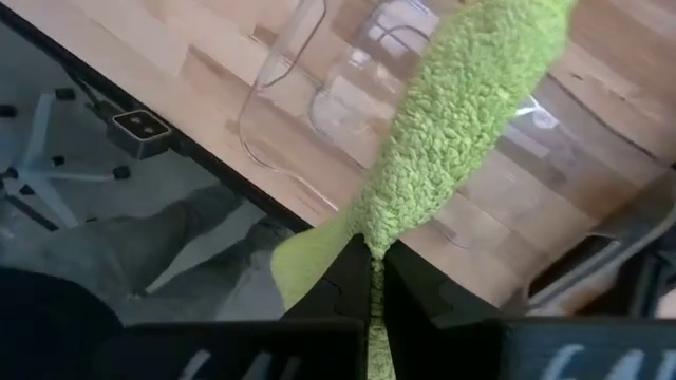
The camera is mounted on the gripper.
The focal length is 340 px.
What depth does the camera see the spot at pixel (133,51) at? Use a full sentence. The spot at pixel (133,51) appears at a camera distance of 37.4 cm.
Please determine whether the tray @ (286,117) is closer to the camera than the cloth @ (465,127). no
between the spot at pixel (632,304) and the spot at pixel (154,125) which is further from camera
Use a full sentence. Of the spot at pixel (632,304) and the spot at pixel (154,125), the one sitting further away is the spot at pixel (154,125).
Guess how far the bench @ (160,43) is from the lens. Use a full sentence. The camera sees the bench @ (160,43) at a depth of 36.3 cm.
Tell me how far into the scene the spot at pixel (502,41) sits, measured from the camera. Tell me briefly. The depth of the spot at pixel (502,41) is 9.5 cm.
